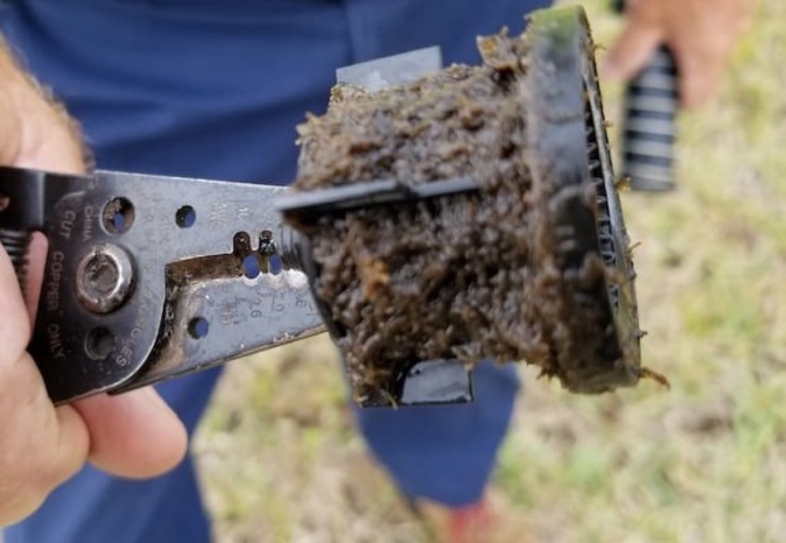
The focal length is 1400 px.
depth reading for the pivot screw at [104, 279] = 20.8 cm
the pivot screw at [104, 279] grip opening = 1.0 cm
